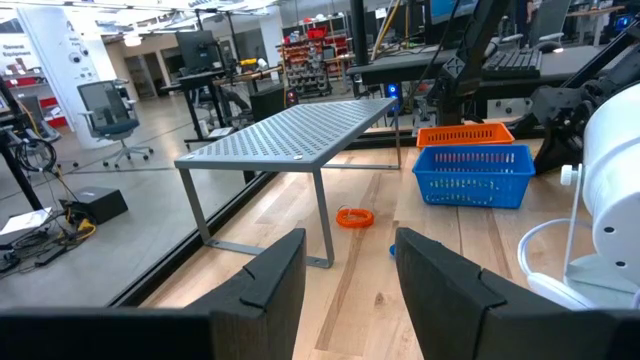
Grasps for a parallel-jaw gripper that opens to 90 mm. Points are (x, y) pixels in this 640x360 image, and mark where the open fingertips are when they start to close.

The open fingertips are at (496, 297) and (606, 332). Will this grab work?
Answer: Yes

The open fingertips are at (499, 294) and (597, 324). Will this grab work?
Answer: Yes

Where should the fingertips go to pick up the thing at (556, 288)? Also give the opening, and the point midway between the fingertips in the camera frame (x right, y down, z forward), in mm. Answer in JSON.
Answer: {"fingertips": [[487, 283], [611, 324]], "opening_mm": 86, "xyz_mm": [182, 98, 266]}

